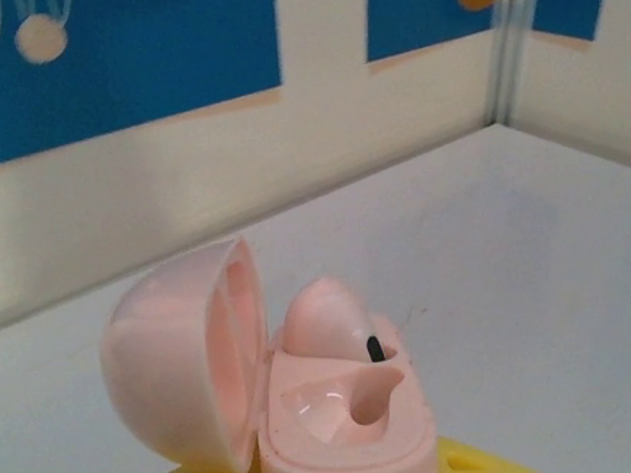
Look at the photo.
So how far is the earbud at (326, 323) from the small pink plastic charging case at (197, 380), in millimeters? I'd say 24 millimeters.
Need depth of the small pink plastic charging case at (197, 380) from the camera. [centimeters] Looks like 6.1 centimeters.
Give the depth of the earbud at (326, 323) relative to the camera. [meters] Somewhere near 0.081 meters.
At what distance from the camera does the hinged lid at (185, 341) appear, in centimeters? Estimated at 6.2 centimeters.
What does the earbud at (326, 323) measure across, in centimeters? I'd estimate 1.2 centimeters.
